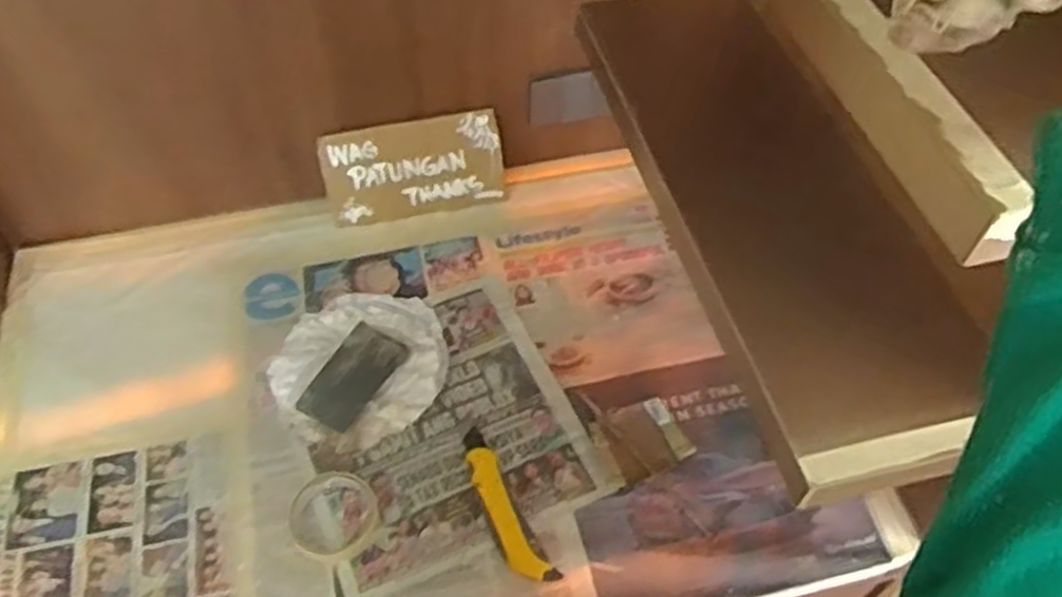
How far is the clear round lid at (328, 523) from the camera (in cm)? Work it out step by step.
Edge pixels: (334, 471), (334, 563)
Real size across the line of sight ~ 9.1 cm
Apparent size = 563 - 471 = 92 px
Focal length ~ 830 px
Depth = focal length * real size / apparent size = 830 * 9.1 / 92 = 82.1 cm
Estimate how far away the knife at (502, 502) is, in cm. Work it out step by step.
Edge pixels: (464, 434), (547, 582)
Real size across the line of sight ~ 16.8 cm
Apparent size = sqrt((547 - 464)**2 + (582 - 434)**2) = 170 px
Depth = focal length * real size / apparent size = 830 * 16.8 / 170 = 82.0 cm
